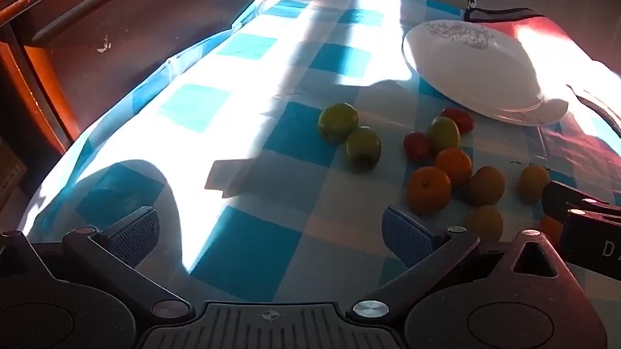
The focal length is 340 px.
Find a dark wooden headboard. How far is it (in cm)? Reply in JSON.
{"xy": [68, 25], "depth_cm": 21.8}
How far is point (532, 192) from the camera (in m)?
0.201
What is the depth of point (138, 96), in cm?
31.0
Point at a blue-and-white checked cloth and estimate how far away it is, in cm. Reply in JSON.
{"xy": [264, 212], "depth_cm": 23.1}
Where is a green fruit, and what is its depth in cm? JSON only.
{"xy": [335, 123], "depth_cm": 25.6}
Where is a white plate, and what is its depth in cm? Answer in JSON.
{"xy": [476, 65], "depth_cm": 33.7}
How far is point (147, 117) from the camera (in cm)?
30.6
